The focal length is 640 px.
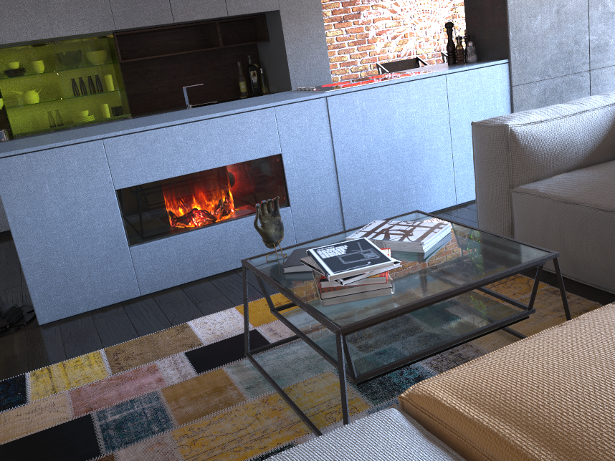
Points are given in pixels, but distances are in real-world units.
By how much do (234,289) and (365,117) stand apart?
1.23 meters

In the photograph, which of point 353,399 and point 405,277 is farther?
point 353,399

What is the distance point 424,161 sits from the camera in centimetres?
380

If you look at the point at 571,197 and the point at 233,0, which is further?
the point at 233,0

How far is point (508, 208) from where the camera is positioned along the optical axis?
9.58 feet

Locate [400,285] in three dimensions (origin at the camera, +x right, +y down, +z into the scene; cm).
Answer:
(27, 16, 185)

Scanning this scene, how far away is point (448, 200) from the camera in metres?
3.93

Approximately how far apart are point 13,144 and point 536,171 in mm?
2496

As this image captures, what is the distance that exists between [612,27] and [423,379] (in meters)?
3.27

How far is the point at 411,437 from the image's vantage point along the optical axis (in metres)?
1.24

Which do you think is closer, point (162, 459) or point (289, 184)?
point (162, 459)

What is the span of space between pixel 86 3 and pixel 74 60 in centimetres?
54

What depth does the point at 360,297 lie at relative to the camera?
1786mm

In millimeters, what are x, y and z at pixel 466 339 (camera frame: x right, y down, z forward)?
(475, 327, 1885)

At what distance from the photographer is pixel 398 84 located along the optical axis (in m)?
3.62

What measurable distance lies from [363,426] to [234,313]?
63.7 inches

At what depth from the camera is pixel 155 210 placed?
126 inches

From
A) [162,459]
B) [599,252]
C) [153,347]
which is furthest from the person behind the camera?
[153,347]

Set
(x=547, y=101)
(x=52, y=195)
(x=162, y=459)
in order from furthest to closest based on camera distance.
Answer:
(x=547, y=101)
(x=52, y=195)
(x=162, y=459)

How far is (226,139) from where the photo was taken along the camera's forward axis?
3.27 metres

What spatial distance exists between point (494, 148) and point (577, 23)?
1784mm

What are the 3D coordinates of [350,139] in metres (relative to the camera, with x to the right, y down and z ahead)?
(0.24, -0.51, 3.57)

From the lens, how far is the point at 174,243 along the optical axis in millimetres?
3268
